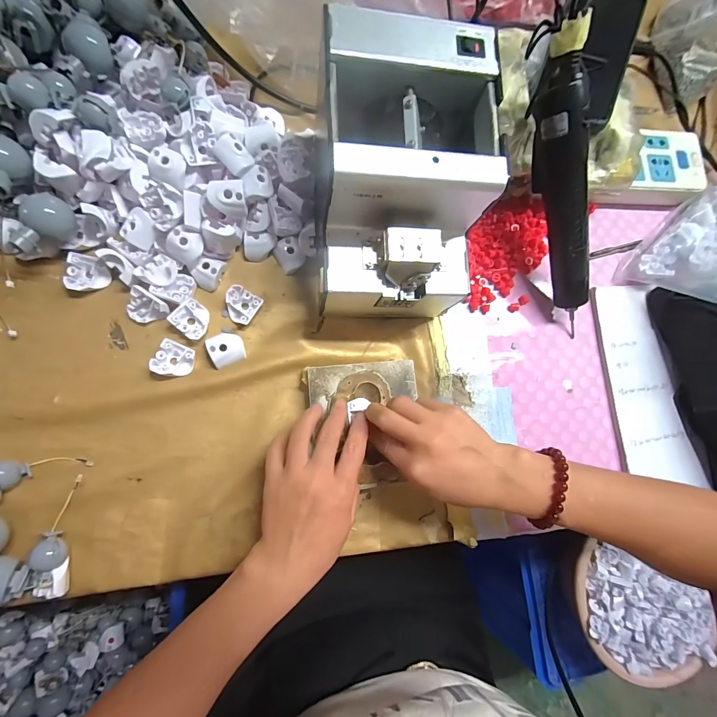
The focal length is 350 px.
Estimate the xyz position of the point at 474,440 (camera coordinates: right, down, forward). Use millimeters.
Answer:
(89, 63, 269)

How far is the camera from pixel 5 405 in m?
0.303

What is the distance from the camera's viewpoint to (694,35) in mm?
503

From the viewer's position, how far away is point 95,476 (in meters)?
0.308

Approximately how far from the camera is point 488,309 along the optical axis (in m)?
0.400

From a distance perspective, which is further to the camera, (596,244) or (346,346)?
(596,244)

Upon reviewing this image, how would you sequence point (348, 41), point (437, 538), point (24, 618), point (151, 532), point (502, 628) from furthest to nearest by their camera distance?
point (502, 628) → point (24, 618) → point (437, 538) → point (151, 532) → point (348, 41)

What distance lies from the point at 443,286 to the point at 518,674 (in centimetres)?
148.3

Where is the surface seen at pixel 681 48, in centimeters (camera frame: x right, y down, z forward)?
(44.8, -42.9, 51.5)

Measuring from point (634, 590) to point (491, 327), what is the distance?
65.6 centimetres

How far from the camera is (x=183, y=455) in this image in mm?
324

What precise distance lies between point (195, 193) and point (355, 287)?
0.170 m

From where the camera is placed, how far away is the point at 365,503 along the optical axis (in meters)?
0.342

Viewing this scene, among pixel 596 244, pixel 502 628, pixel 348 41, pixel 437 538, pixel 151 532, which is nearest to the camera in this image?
pixel 348 41

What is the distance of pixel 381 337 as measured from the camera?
373 millimetres

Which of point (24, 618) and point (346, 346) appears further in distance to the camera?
point (24, 618)

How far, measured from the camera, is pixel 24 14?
0.312 m

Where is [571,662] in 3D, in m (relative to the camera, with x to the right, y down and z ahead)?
(0.463, 0.663, 0.745)

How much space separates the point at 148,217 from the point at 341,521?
30.8 centimetres

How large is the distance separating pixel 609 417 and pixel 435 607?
0.294 metres

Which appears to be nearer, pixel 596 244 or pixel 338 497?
pixel 338 497

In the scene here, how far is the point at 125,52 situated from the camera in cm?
36.1

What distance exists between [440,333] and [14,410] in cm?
40.1
